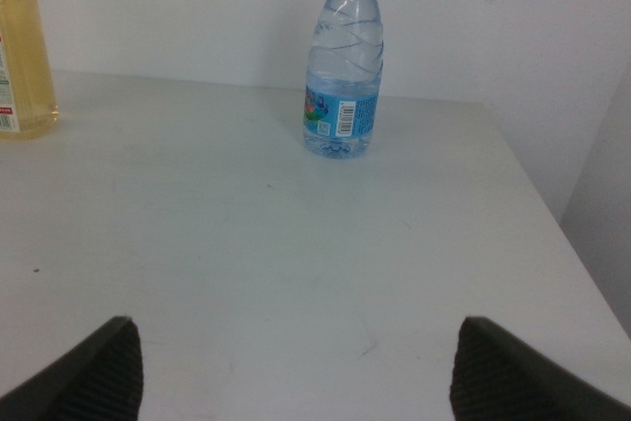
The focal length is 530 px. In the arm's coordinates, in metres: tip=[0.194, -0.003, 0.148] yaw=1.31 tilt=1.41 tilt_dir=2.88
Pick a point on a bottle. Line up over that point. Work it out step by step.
Bottle: at (345, 66)
Where the gripper would land: below the image
Gap right in the image ~ 0.053 m
Gap up in the image ~ 0.357 m
Image right, in the arm's axes = (cos(yaw), sin(yaw)) = (cos(1.31), sin(1.31)) = (0.258, 0.966)
Image up, in the arm's axes = (-sin(yaw), cos(yaw)) = (-0.966, 0.258)
Move = gap right * image right + gap up * image up = 0.053 * (0.258, 0.966) + 0.357 * (-0.966, 0.258) = (-0.331, 0.143) m
Target = tip + move = (0.194, -0.003) + (-0.331, 0.143) = (-0.137, 0.140) m
Length of the move = sqrt((-0.331)**2 + 0.143**2) = 0.361 m
Lined up before moving (within 0.02 m)? 0.361 >= 0.02, so no
